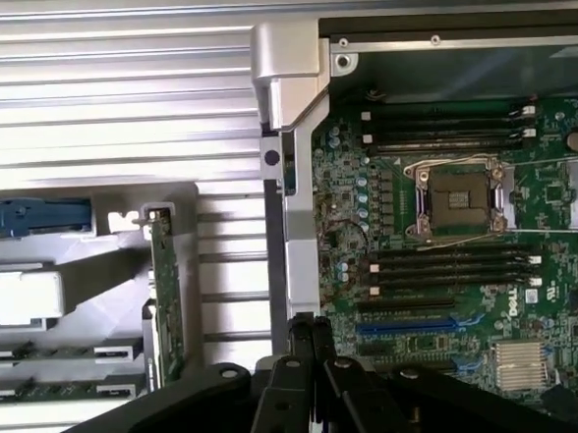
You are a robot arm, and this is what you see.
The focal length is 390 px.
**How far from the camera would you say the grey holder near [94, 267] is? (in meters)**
0.281 m

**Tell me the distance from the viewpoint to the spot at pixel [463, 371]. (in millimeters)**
363 mm

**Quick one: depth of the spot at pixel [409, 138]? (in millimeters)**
359 mm

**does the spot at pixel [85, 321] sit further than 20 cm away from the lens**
yep

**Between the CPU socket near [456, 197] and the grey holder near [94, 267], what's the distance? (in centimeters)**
31.5 cm

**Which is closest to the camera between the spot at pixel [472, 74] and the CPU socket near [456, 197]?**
the spot at pixel [472, 74]

